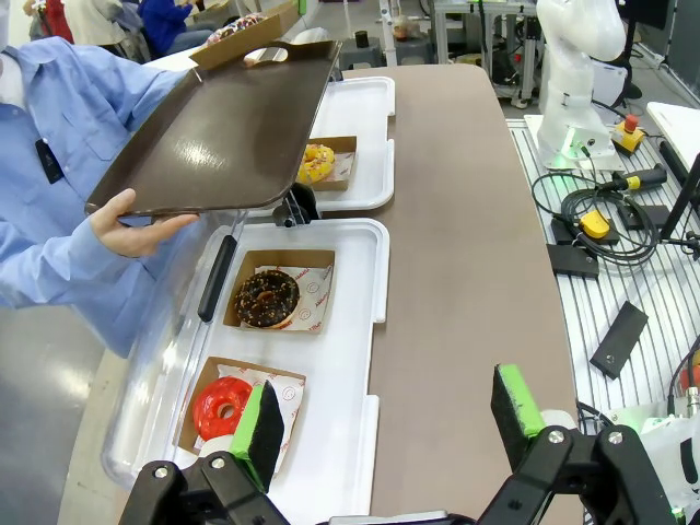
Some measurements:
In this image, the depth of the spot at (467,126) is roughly 30.0 inches.
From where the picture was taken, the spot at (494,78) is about 89.9 inches away.
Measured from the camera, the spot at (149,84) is 23.6 inches away.
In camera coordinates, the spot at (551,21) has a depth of 26.7 inches.
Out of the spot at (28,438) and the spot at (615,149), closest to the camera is the spot at (615,149).
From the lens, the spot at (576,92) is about 28.8 inches away.
